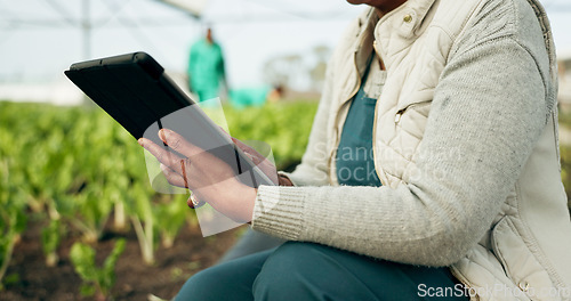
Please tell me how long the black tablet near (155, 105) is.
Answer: approximately 10.8 inches
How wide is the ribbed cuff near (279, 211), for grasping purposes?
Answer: approximately 2.8 inches
